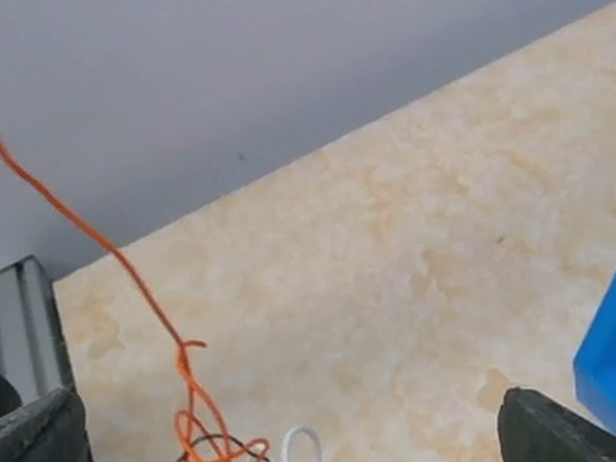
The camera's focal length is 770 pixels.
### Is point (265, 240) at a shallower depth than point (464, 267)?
No.

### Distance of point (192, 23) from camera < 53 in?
Yes.

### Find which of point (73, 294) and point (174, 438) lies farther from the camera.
Point (73, 294).

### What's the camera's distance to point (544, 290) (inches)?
19.4 in.

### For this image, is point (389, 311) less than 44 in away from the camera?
Yes.

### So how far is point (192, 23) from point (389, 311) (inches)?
11.9 in.

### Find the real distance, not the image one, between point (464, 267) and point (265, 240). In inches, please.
6.7 in.

